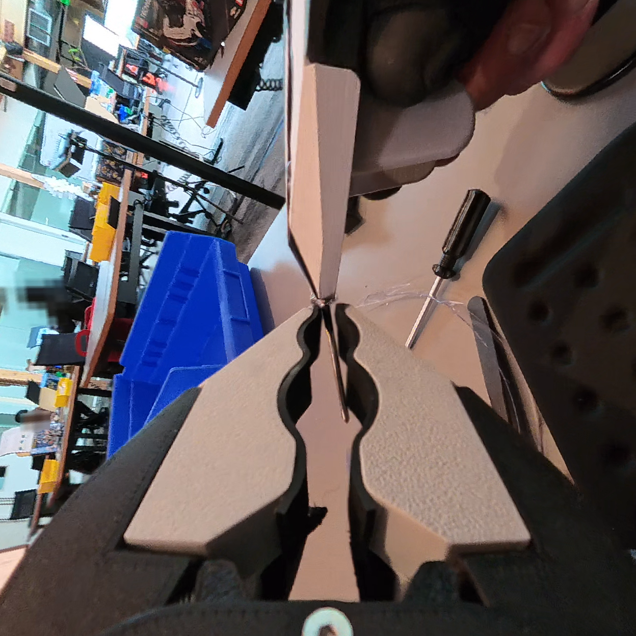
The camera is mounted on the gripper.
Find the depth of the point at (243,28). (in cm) 126.9 centimetres.
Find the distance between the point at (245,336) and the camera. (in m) 0.409 metres.
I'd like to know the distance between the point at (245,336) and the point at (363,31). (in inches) 12.6 inches.
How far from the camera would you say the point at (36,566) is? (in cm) 5.9 centimetres.
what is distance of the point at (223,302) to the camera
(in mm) 435 millimetres.
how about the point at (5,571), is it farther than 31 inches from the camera No.
